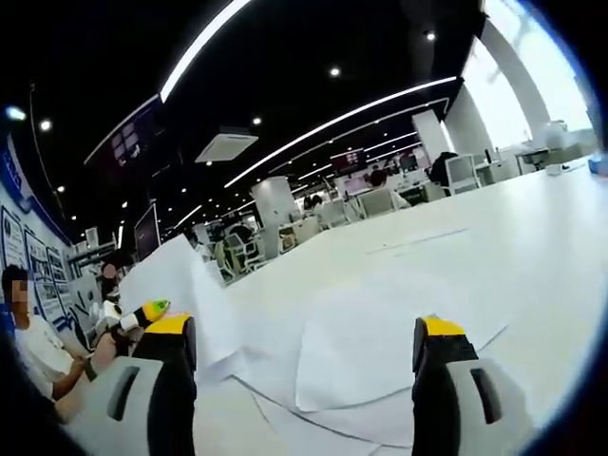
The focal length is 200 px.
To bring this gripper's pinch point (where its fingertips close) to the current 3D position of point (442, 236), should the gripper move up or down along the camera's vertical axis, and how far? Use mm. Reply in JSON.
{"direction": "up", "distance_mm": 44}

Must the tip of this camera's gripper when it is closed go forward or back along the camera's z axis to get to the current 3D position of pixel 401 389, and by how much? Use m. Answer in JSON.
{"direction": "back", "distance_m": 0.024}

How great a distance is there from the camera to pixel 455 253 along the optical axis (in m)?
0.287

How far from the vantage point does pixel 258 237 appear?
4522 millimetres

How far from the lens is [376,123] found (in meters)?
4.748

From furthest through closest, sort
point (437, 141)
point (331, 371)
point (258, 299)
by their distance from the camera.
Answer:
point (437, 141) > point (258, 299) > point (331, 371)

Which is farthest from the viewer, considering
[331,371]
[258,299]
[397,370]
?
[258,299]

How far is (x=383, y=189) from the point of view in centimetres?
221.6

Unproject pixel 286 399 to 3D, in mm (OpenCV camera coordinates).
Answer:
(-16, 153, 133)

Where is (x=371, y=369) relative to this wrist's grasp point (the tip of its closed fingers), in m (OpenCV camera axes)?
(0.050, 0.069, 0.015)

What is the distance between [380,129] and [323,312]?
6.167 meters

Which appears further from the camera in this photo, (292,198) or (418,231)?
(292,198)

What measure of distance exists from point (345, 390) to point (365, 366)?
0.033m

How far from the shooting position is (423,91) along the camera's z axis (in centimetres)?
332.1

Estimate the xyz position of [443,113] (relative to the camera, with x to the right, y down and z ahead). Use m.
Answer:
(4.428, -3.760, 4.418)

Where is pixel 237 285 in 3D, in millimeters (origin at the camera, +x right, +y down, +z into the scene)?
(-228, 187, 645)

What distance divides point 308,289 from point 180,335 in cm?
34.9

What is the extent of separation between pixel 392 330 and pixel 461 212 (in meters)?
0.542

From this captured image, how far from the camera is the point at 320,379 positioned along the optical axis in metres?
0.150

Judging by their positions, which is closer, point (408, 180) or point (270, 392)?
point (270, 392)

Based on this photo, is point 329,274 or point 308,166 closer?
point 329,274

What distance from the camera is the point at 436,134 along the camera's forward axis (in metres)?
4.251

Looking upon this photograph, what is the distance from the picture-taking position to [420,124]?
14.412ft

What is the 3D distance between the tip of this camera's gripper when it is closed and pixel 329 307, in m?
0.186

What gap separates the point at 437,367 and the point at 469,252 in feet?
0.991

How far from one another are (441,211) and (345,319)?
617mm

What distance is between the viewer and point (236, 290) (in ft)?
1.957
